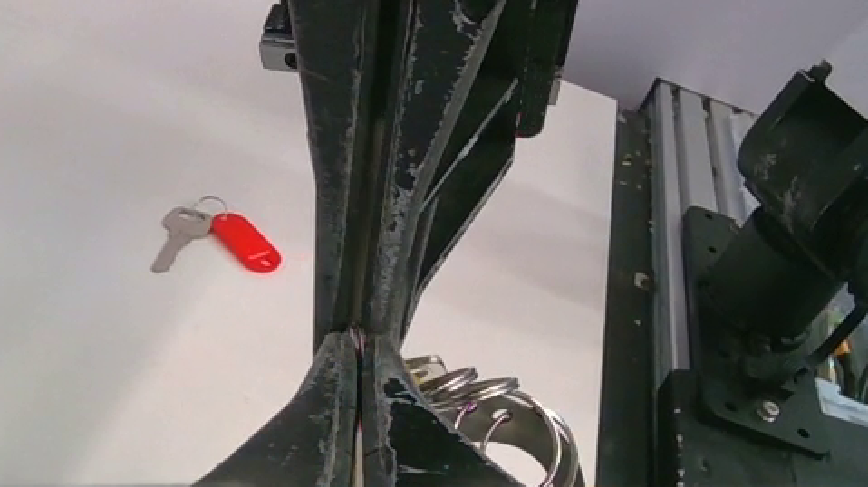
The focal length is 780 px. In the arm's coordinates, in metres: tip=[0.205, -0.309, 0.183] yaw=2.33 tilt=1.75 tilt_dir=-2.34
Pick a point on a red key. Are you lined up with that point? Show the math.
Red key: at (234, 230)
Going straight down, the gripper lands: below the image
Offset right in the image ≈ -0.036 m
Offset up in the image ≈ 0.235 m
Image right, in the arm's axes = (cos(yaw), sin(yaw)) = (cos(2.33), sin(2.33)) = (-0.688, 0.725)
Image up, in the arm's axes = (-sin(yaw), cos(yaw)) = (-0.725, -0.688)
Move = offset right × image right + offset up × image up = -0.036 × (-0.688, 0.725) + 0.235 × (-0.725, -0.688) = (-0.146, -0.188) m
Target = tip + move = (0.205, -0.309) + (-0.146, -0.188) = (0.059, -0.497) m
Distance to move = √((-0.146)² + (-0.188)²) = 0.238 m
Lined up (within 0.02 m)? 0.238 ≥ 0.02, so no
